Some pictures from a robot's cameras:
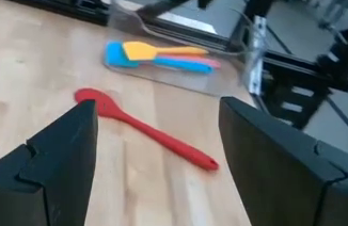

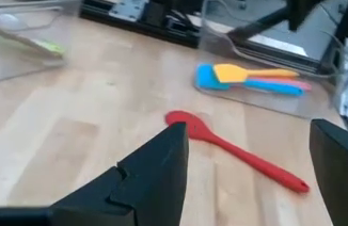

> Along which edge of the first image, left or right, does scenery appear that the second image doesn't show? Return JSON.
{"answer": "right"}
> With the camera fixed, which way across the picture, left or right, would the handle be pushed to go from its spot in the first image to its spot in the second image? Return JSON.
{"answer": "right"}
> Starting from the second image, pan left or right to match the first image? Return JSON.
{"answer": "right"}
